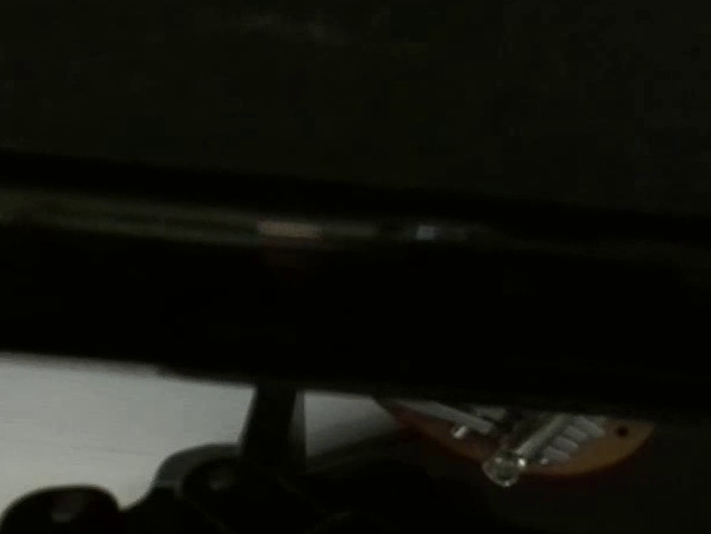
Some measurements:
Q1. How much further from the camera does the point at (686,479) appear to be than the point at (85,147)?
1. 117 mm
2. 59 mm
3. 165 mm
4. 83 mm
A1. 1

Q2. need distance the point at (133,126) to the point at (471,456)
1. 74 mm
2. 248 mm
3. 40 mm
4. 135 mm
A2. 4

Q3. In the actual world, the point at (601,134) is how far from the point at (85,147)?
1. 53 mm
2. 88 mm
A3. 1

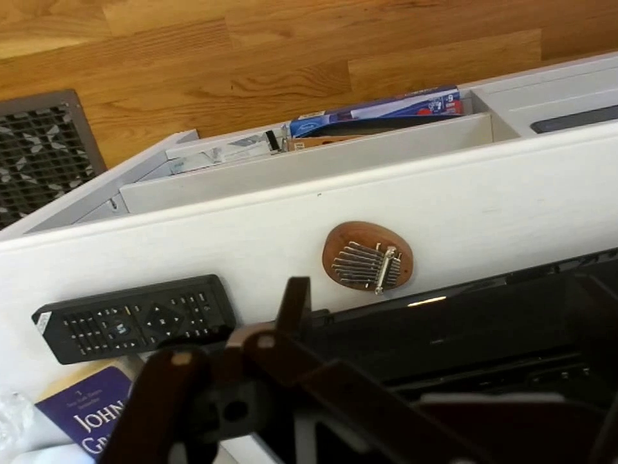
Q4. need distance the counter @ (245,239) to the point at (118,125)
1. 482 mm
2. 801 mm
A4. 2

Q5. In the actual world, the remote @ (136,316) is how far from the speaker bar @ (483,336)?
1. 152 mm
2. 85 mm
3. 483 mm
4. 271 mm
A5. 4

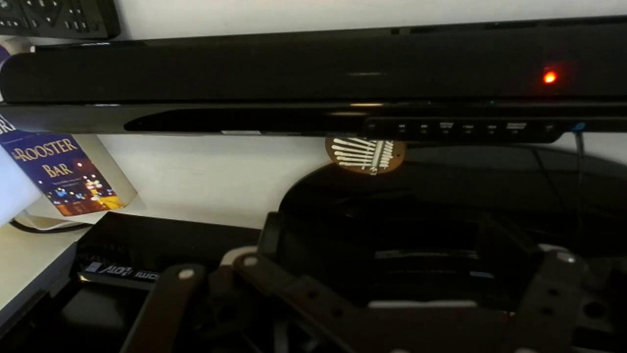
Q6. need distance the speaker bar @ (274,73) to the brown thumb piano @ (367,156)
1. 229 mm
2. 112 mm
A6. 2

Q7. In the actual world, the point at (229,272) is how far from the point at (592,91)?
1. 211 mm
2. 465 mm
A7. 1

